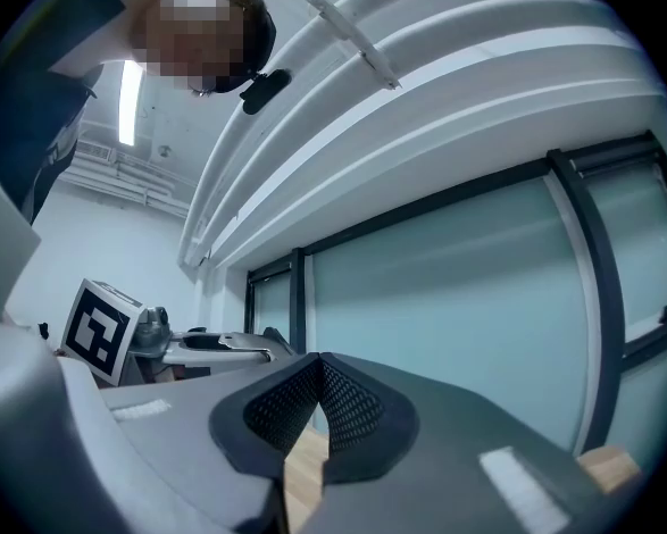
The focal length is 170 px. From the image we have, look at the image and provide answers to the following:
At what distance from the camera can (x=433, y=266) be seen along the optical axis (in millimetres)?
763

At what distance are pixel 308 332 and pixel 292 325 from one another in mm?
127

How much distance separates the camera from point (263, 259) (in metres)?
1.542

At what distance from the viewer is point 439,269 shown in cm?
74.3

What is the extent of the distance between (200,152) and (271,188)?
179.3 cm

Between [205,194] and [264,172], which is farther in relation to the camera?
[205,194]

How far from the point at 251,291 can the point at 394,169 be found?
71.10 inches

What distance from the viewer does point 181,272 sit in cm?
198.7

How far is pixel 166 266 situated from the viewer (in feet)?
6.015

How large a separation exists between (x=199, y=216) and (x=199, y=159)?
1.463 m

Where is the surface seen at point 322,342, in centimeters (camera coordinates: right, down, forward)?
(-7.4, 51.3, 110.1)

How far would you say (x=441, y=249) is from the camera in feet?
2.473

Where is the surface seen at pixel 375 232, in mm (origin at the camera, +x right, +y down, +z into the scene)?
(255, -210, 1016)

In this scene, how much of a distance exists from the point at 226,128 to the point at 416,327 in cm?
126.3

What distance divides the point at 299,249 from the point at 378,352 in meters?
0.920

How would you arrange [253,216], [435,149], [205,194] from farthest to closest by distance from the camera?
1. [253,216]
2. [205,194]
3. [435,149]

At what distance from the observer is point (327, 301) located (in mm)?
1147

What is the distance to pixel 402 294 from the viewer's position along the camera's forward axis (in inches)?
32.78

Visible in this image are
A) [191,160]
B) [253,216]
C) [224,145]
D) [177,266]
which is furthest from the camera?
[177,266]

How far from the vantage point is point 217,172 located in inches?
29.61

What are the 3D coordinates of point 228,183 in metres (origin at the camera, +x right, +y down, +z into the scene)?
(-1.508, -1.233, 2.113)

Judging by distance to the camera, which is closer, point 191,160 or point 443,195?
point 443,195

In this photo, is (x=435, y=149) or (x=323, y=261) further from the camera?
(x=323, y=261)
